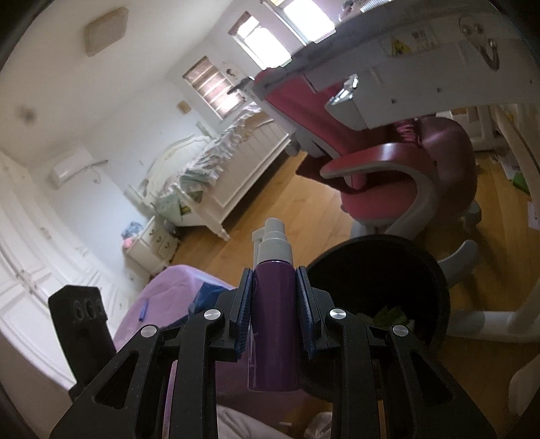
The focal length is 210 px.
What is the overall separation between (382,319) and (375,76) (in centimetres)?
51.5

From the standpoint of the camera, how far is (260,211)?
1.88 metres

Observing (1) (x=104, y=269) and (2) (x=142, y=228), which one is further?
(2) (x=142, y=228)

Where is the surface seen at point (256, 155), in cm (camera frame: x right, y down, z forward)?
(-15.3, -74.0, 212.5)

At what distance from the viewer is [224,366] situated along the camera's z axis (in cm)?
33.1

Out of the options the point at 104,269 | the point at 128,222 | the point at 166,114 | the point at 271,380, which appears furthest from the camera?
the point at 166,114

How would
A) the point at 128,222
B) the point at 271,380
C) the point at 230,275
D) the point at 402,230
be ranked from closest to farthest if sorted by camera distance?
the point at 271,380
the point at 402,230
the point at 230,275
the point at 128,222

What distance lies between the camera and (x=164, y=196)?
279.3 centimetres

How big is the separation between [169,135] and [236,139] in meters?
2.33

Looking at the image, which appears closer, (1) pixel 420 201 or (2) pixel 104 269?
(1) pixel 420 201

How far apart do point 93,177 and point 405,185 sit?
385.9cm

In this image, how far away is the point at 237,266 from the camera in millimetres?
1498

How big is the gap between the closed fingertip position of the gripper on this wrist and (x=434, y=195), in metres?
0.33

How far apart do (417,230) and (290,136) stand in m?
0.49

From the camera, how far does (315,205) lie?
1.41 metres

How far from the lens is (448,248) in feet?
1.93

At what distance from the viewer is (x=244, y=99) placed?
371.1cm

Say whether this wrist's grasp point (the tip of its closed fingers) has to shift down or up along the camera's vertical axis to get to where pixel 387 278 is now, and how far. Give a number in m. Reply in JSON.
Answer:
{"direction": "down", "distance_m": 0.076}

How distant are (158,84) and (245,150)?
317.1cm

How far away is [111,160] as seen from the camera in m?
2.74

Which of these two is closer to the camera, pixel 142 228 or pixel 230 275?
pixel 230 275

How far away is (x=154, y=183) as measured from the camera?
3187 mm

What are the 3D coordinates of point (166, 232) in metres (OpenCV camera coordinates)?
(-1.571, 0.100, 2.865)

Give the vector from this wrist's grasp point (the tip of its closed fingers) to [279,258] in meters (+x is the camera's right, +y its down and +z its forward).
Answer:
(0.004, -0.018, -0.016)

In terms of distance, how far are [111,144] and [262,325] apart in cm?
414.6

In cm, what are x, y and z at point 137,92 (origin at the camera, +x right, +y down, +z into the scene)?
(-264.5, -262.7, 285.9)

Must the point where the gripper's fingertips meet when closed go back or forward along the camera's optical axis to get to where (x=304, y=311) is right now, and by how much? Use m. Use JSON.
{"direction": "back", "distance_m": 0.042}
